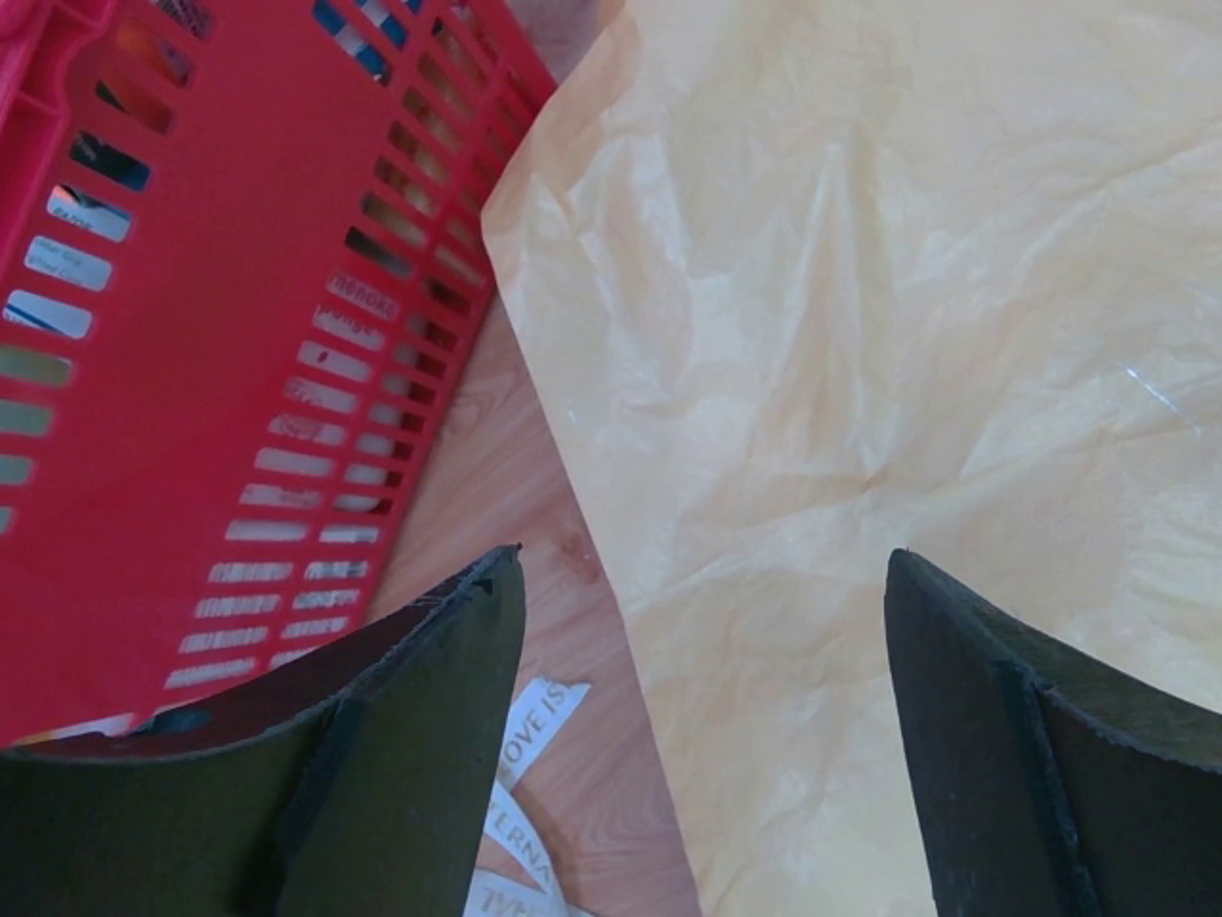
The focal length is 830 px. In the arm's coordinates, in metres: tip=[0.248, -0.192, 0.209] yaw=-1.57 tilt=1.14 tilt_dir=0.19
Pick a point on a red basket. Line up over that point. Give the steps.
Red basket: pixel (157, 440)
Spot straight below the gripper: (886, 606)
Error right in the image ≈ -0.216 m
Error up in the image ≈ 0.050 m
Image right, in the arm's axes = (cos(yaw), sin(yaw)) = (cos(-1.57), sin(-1.57)) = (0.001, -1.000)
Image up, in the arm's axes = (-sin(yaw), cos(yaw)) = (1.000, 0.001)
Move = error right × image right + error up × image up = -0.216 × (0.001, -1.000) + 0.050 × (1.000, 0.001) = (0.050, 0.216) m
New position = tip + move = (0.248, -0.192) + (0.050, 0.216) = (0.298, 0.024) m
Distance to move = √(0.050² + 0.216²) = 0.222 m
Lined up before moving (within 0.02 m)? 0.222 ≥ 0.02, so no
